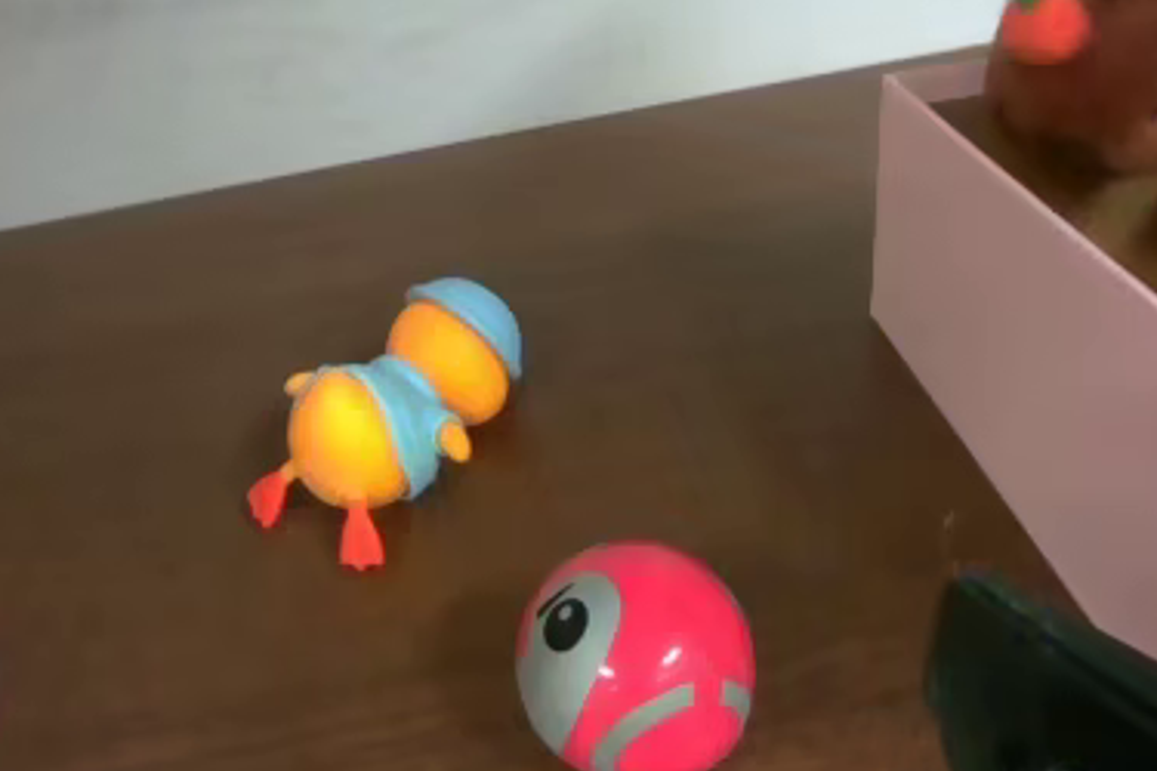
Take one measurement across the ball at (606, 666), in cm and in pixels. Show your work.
Actual size ~ 5.6 cm
Edges: (516, 666), (754, 666)
Apparent size = 754 - 516 = 238 px
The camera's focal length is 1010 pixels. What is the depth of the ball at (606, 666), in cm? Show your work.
Distance = focal length * actual size / apparent size = 1010 * 5.6 / 238 = 23.8 cm
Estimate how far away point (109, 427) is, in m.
0.43
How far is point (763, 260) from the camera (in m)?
0.46
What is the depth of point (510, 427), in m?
0.39
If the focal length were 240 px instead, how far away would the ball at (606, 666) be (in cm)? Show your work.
Distance = focal length * actual size / apparent size = 240 * 5.6 / 238 = 5.6 cm
